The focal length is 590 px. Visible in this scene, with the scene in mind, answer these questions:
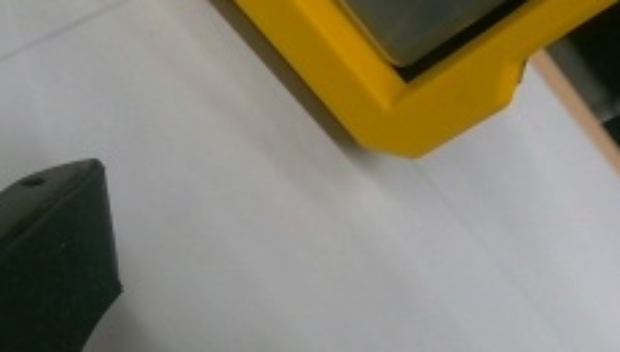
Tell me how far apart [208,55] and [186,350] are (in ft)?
0.249

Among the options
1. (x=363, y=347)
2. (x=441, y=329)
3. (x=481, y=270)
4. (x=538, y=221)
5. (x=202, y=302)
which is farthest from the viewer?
(x=538, y=221)

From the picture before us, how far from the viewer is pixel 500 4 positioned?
137mm

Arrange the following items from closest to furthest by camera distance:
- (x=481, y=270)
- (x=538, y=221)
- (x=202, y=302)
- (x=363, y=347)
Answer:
(x=202, y=302) < (x=363, y=347) < (x=481, y=270) < (x=538, y=221)

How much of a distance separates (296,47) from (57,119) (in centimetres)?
6.3

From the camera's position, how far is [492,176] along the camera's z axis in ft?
0.751

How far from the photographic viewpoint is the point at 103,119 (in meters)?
0.127

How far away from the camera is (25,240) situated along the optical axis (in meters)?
0.066

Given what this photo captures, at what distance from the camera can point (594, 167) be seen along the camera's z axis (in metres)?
0.310

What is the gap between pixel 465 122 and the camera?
0.146 meters

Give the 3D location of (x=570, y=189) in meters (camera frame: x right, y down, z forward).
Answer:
(0.126, 0.006, 0.274)

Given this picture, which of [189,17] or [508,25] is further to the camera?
[189,17]

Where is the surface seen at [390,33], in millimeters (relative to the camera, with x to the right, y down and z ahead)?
(22, -38, 154)

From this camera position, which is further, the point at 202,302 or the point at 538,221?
the point at 538,221

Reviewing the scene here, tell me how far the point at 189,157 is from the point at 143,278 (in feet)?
0.103

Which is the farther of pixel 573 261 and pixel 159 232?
pixel 573 261

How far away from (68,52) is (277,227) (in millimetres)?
62

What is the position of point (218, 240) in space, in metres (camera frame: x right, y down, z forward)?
(-0.020, 0.014, 0.133)

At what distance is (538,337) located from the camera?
0.201m

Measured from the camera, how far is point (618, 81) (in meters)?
1.376

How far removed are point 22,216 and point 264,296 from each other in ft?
0.243

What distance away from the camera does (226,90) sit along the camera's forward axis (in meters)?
0.154

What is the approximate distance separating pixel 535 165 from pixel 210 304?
18.5cm
